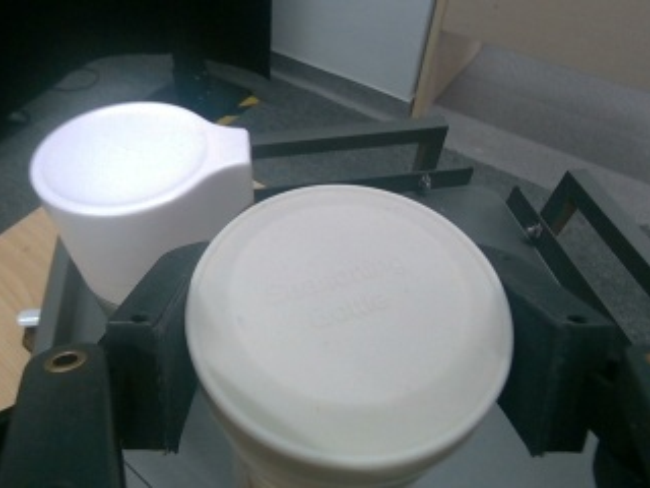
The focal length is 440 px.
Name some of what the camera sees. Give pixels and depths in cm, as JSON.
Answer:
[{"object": "held jar", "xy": [350, 326], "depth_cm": 8.1}]

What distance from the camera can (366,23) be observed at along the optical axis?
1.558 meters

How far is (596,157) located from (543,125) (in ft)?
0.751

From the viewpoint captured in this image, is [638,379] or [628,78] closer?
[638,379]

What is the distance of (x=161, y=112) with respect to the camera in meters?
0.164

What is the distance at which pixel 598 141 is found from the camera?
1.724 meters

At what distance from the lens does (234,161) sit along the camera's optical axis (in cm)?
14.6

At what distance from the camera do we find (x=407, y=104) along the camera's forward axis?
1702 millimetres

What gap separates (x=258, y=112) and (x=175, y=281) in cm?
177.0

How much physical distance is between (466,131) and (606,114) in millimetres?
595

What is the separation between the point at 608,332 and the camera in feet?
0.246

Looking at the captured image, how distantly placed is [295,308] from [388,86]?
1.733 metres

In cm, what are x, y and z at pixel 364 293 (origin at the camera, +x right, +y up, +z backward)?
(0.7, -1.0, -8.6)

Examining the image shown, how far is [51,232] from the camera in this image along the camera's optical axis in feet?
1.600

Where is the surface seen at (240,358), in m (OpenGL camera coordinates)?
(-0.015, -0.020, -0.076)

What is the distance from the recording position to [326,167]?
5.177 feet

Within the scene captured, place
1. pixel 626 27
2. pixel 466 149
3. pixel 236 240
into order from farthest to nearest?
pixel 466 149 → pixel 626 27 → pixel 236 240

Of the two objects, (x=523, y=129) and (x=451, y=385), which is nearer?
(x=451, y=385)
